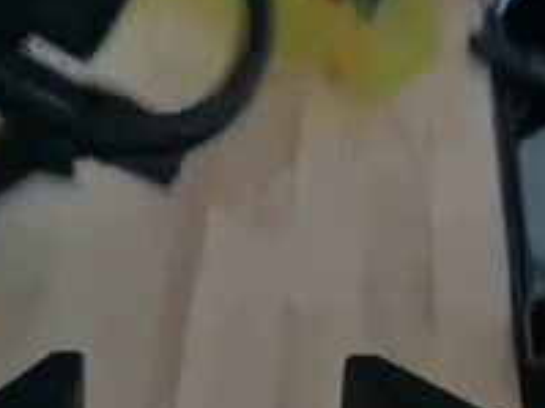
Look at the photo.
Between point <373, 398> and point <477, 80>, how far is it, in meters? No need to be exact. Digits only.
0.58
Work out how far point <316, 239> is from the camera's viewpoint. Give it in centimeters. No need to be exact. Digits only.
45
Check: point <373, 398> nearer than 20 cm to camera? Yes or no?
Yes.
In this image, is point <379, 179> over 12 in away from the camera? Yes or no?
Yes.
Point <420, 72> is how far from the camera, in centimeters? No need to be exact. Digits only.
60
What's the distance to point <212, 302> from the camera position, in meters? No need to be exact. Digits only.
0.39
